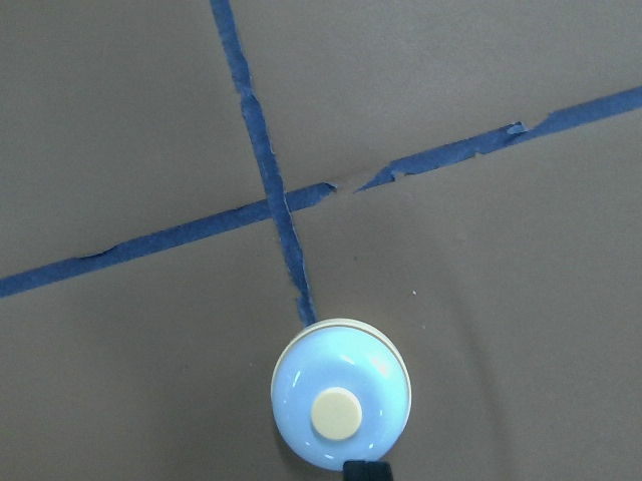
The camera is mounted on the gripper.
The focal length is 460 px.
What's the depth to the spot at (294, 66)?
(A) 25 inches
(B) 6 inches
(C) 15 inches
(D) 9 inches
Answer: D
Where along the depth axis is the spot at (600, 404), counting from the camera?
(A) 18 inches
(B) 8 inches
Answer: B
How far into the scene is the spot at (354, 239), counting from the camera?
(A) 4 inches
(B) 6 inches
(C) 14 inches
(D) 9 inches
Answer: D
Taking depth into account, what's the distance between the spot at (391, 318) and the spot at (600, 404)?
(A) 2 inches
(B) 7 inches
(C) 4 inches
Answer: C
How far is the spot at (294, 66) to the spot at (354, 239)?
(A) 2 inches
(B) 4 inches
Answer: B
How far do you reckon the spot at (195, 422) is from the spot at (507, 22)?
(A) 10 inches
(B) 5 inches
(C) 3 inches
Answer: A
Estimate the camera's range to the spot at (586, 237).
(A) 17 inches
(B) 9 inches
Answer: B
